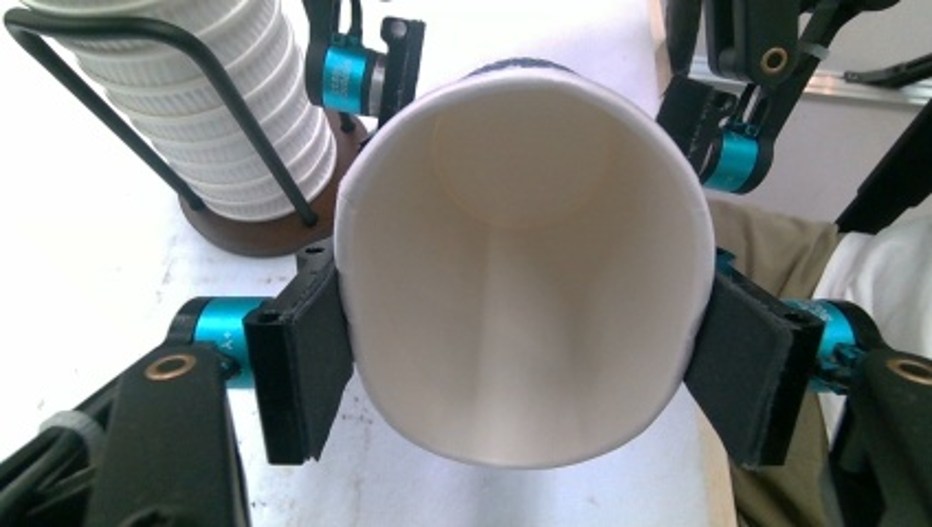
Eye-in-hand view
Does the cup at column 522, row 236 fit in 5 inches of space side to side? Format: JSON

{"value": true}

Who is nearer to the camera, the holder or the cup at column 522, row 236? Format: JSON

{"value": "cup"}

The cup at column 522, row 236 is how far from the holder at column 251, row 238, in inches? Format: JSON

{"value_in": 6.3}

